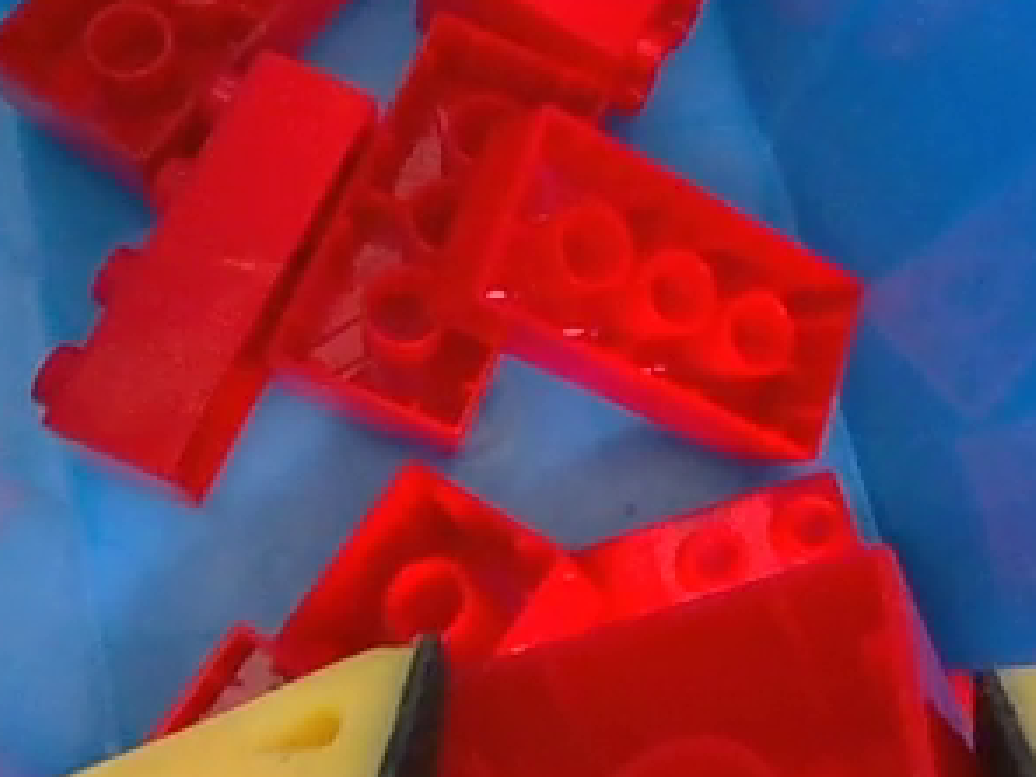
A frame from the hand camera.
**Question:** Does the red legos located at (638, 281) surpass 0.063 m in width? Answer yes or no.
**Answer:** No

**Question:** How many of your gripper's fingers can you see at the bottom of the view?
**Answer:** Two gripper fingers are visible.

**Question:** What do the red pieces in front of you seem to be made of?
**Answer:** They seem to be made of hard, shiny plastic.

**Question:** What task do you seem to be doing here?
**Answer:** I seem to be picking up a toy building brick from a group of them.

